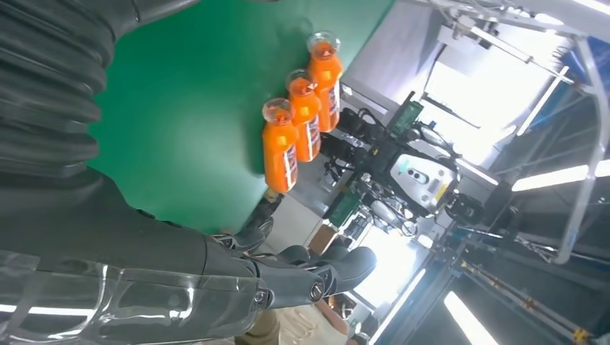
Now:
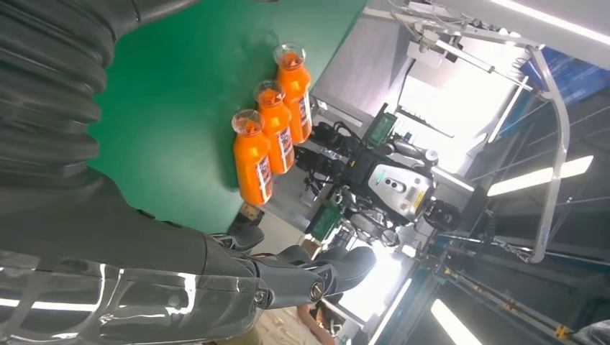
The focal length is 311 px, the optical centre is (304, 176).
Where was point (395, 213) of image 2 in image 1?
[416, 204]
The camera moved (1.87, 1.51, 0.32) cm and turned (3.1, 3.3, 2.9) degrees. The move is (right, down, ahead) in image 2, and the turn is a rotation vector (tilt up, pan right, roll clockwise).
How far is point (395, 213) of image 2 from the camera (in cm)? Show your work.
In image 1: (416, 204)
Lens distortion: small
With the camera's turn undone = (416, 204) rotated by (-3.1, -3.3, -2.9) degrees = (398, 215)
Shift in x = 398 − 395 = 3 px, too small to triangulate
Depth by eye ≈ 183.6 cm
